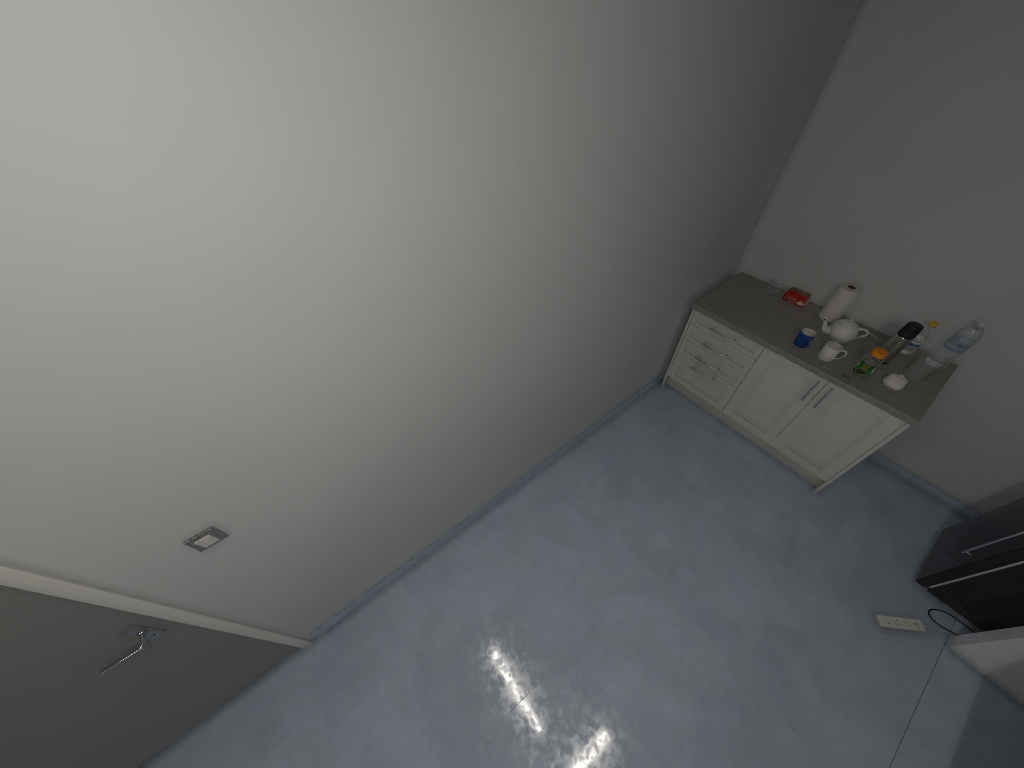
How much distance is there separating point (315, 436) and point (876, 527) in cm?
334.9

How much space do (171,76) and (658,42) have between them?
1.297 m

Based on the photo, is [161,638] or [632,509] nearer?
[161,638]

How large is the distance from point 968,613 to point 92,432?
3.811 m

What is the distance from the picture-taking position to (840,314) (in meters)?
2.278

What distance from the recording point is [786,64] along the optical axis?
162.4 cm

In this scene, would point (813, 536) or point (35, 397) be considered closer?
point (35, 397)

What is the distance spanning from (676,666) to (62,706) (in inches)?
100.93

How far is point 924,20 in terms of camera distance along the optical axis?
1.606 meters

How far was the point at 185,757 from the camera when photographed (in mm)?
1774

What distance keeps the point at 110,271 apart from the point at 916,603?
3.707 metres

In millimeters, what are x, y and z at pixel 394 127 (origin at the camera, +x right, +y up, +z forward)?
(-272, 595, 832)

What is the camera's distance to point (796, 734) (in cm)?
174.2

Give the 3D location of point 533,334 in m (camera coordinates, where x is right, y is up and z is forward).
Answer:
(0.099, 0.228, 1.649)

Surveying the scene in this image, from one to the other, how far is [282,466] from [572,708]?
1865 millimetres

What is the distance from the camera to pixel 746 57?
4.698ft

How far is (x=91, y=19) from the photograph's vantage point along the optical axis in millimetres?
520

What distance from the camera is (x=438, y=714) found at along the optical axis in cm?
184.0

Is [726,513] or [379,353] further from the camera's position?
[726,513]

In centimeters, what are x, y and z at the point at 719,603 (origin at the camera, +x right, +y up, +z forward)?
(122.0, -129.1, 210.9)

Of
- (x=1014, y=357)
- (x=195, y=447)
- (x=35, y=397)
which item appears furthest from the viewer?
(x=1014, y=357)

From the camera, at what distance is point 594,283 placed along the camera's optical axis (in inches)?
67.33

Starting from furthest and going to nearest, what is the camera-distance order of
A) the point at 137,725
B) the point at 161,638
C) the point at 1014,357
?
1. the point at 1014,357
2. the point at 137,725
3. the point at 161,638
